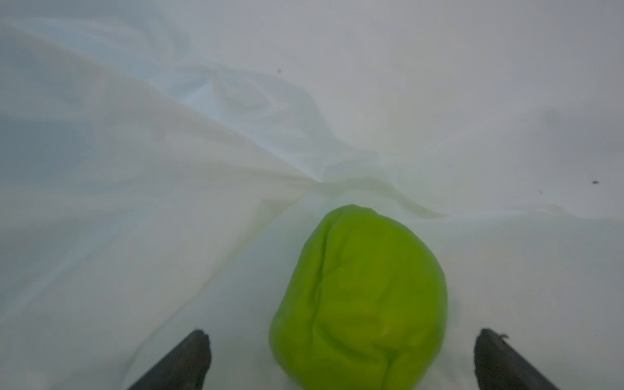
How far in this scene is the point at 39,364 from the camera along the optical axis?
16.1cm

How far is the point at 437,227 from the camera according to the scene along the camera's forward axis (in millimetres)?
185

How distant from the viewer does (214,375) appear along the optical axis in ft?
0.48

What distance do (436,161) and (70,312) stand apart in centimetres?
26.0

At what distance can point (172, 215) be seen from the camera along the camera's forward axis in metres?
0.21

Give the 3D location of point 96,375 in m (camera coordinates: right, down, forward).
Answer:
(-0.105, 0.083, 0.154)

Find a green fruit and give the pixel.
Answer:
(360, 288)

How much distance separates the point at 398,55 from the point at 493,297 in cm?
24.0

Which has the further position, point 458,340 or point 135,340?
point 135,340

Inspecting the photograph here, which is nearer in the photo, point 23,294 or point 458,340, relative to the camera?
point 458,340

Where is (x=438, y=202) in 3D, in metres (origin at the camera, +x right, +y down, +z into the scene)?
(0.094, 0.005, 0.197)

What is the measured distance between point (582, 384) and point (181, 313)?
0.21m

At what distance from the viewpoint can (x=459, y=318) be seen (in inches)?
5.80

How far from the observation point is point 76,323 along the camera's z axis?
0.17m

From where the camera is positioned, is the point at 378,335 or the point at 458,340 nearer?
the point at 378,335

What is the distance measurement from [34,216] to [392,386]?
0.886ft

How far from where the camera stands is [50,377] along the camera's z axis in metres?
0.16

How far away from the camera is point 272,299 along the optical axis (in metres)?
0.17
